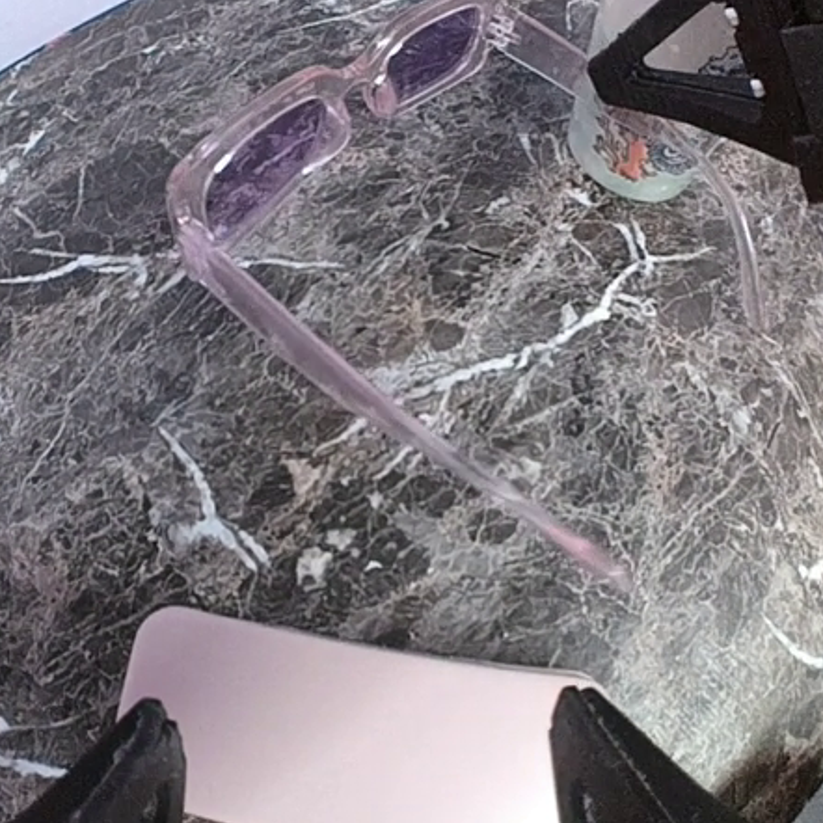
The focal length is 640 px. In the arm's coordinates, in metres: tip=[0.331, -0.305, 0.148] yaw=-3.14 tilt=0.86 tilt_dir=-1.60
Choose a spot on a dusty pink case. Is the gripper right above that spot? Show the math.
Dusty pink case: pixel (315, 736)
Spot straight below the gripper: (358, 702)
Error right in the picture ≈ -0.013 m
Error up in the picture ≈ -0.011 m
Picture right, in the arm's axes = (cos(yaw), sin(yaw)) = (cos(-3.14), sin(-3.14)) = (-1.000, -0.002)
Picture up, in the arm's axes = (-sin(yaw), cos(yaw)) = (0.002, -1.000)
Move = error right · picture right + error up · picture up = -0.013 · (-1.000, -0.002) + (-0.011) · (0.002, -1.000) = (0.013, 0.011) m
New position = tip + move = (0.331, -0.305) + (0.013, 0.011) = (0.344, -0.294) m
Distance to move = √(0.013² + 0.011²) = 0.017 m
Lined up (within 0.02 m)? 0.017 < 0.02, so yes
